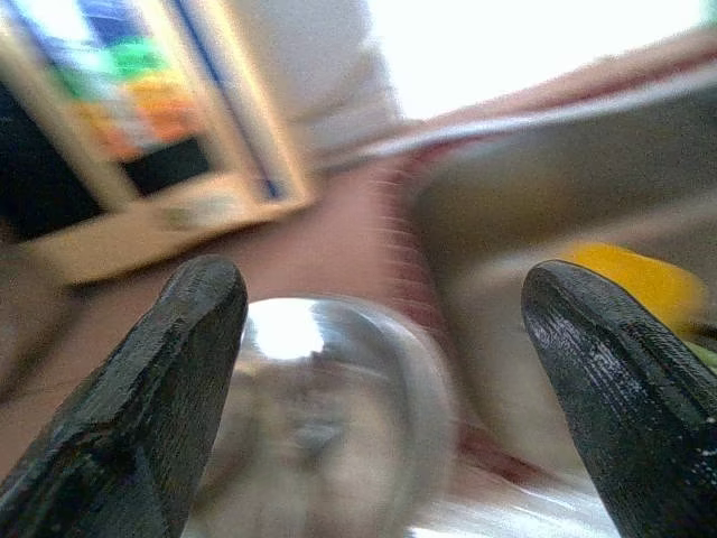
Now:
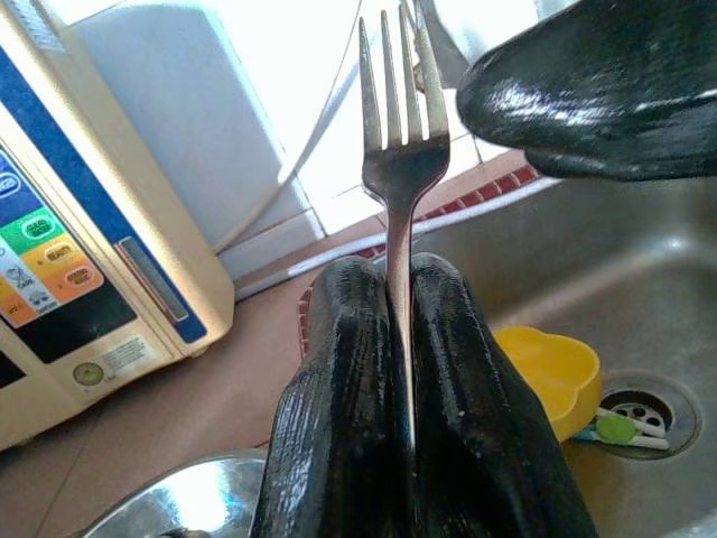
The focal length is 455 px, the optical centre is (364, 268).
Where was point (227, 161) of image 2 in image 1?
[328, 20]
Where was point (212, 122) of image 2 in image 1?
out of view
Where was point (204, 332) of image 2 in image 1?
[293, 194]
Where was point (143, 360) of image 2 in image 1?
[233, 211]
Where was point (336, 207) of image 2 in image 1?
[432, 90]
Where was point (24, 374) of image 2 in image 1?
[126, 206]
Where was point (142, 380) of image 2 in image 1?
[226, 232]
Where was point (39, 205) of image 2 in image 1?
[153, 35]
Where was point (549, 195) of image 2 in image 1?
[677, 107]
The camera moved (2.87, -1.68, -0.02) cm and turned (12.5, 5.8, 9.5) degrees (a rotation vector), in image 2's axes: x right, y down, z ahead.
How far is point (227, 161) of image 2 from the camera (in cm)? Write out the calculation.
Same point in image 1: (328, 20)
Lens distortion: small
Without the rotation = (328, 20) rotated by (-12.5, -5.8, -9.5) degrees = (256, 146)
Disparity in x = 256 - 227 = 29 px
Pixels from centre = 256 - 364 = -108 px
Depth = (focal length * move right - pixels from centre * move ahead) / disparity = (455 * 2.87 - (-108) * (-0.02)) / 29 = (1305.85 - 2.16) / 29 = 1303.69 / 29 = 45.0 cm
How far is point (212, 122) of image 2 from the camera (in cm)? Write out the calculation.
Same point in image 1: out of view, so can't triangulate
Depth by eye: about 43.4 cm
